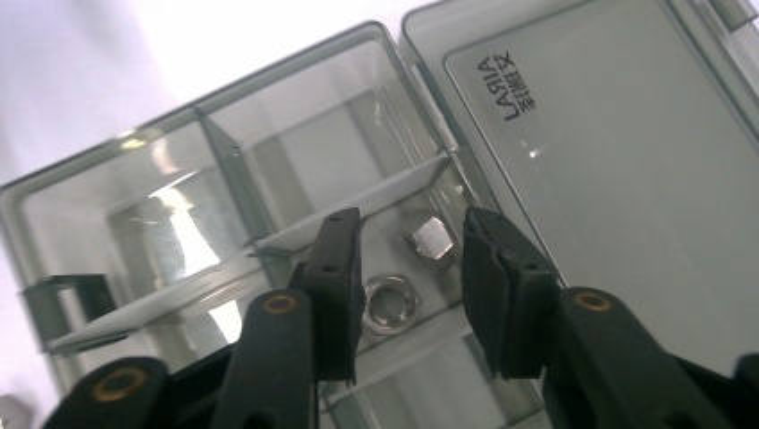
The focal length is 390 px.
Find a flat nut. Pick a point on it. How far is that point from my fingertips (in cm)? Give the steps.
Where the fingertips would meet: pixel (409, 237), depth: about 11.2 cm
Flat nut: pixel (391, 302), depth: about 14.8 cm
Forward = object depth - fingertip depth = 14.8 - 11.2 = 3.6 cm
Right of the fingertips: about -0.4 cm
Down from the fingertips: about 2.7 cm
Distance = sqrt(forward^2 + right^2 + down^2) = sqrt(3.6^2 + (-0.4)^2 + 2.7^2) = 4.5 cm
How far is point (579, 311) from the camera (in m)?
0.07
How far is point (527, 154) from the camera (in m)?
0.15
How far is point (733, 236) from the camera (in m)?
0.15
